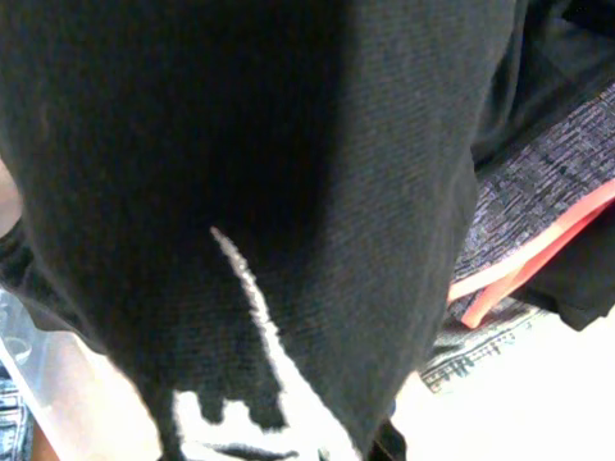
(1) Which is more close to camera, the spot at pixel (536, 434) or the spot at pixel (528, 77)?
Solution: the spot at pixel (528, 77)
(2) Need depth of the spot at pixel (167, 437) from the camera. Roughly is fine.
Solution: approximately 6 cm
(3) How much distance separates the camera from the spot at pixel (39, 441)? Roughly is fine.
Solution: approximately 34 cm
